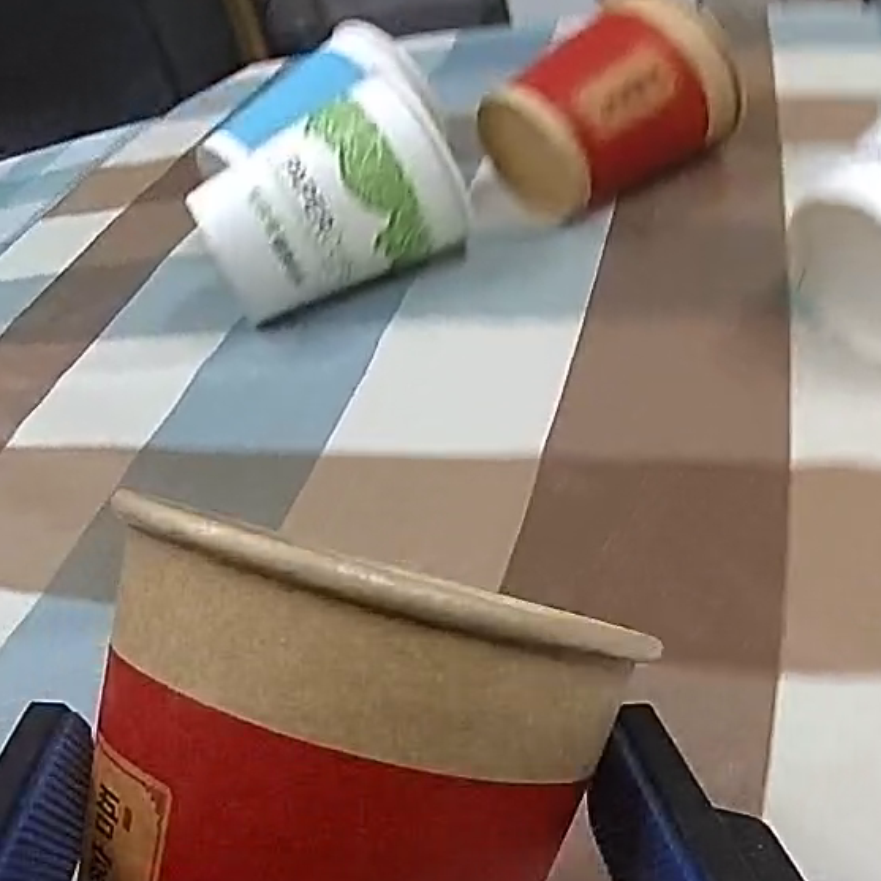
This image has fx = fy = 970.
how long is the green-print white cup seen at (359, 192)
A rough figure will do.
~9 cm
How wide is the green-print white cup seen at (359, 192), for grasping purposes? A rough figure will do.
~6 cm
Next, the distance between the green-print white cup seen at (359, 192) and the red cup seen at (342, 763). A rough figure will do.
~25 cm
